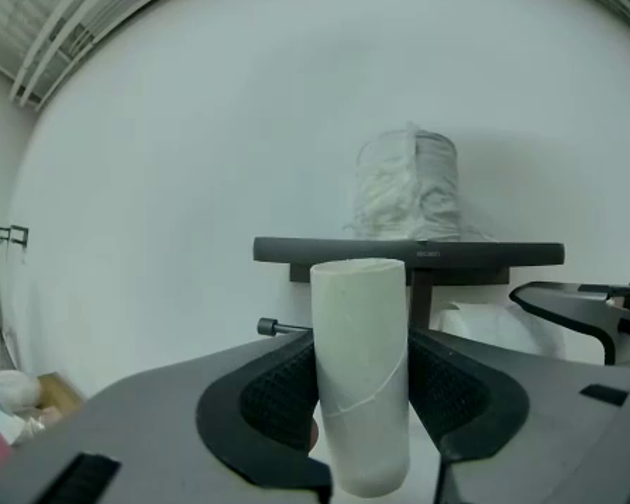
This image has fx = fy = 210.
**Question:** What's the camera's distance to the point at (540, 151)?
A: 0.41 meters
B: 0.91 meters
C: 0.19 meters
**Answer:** C

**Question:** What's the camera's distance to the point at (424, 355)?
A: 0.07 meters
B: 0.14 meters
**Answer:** A

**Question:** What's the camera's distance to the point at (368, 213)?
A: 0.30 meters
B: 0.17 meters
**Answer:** B

